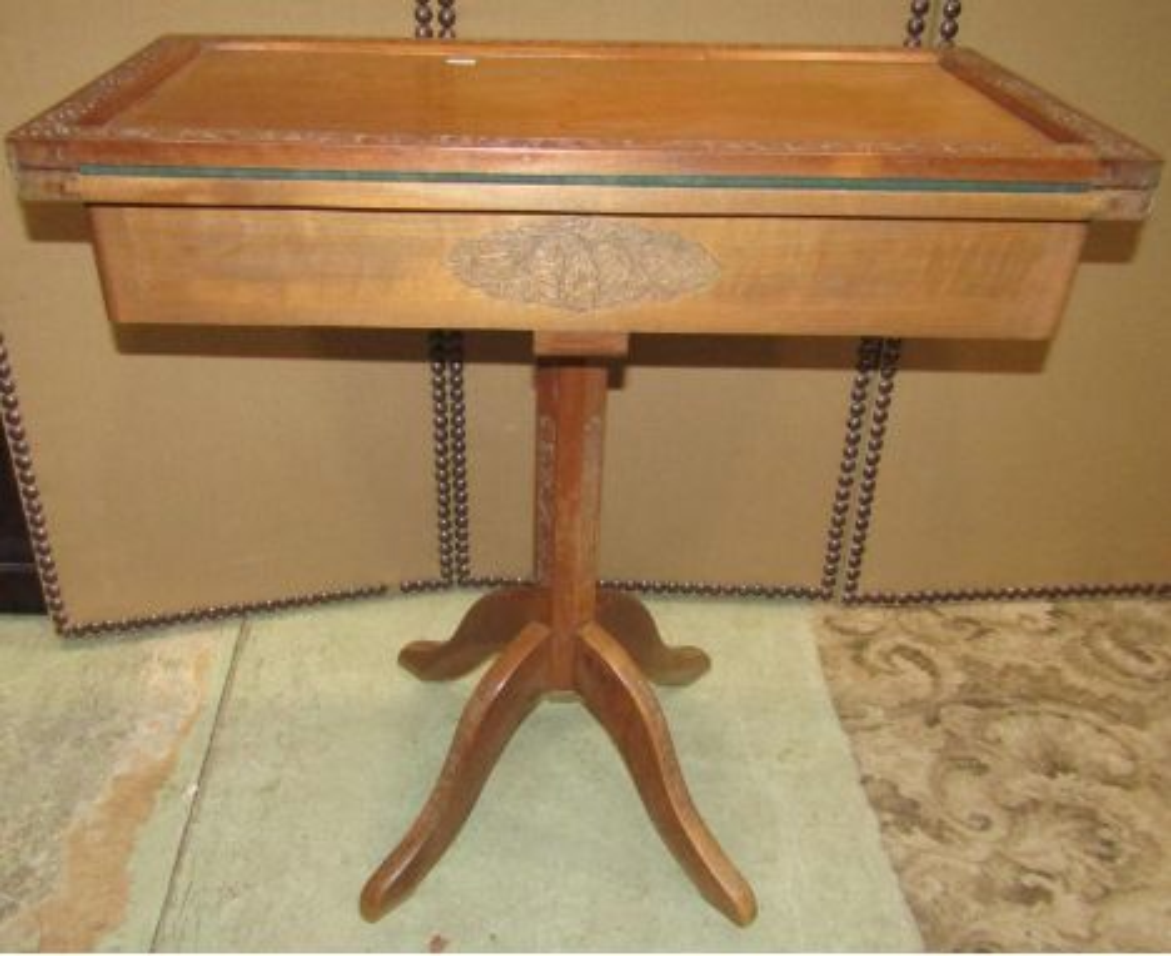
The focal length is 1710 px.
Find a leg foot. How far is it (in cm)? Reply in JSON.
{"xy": [656, 769], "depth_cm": 149.5}
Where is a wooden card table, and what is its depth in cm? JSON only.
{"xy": [579, 269], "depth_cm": 116.7}
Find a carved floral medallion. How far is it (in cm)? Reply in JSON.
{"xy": [584, 264], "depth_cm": 116.4}
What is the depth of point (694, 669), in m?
1.763
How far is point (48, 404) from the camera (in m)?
1.665
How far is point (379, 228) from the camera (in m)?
1.151
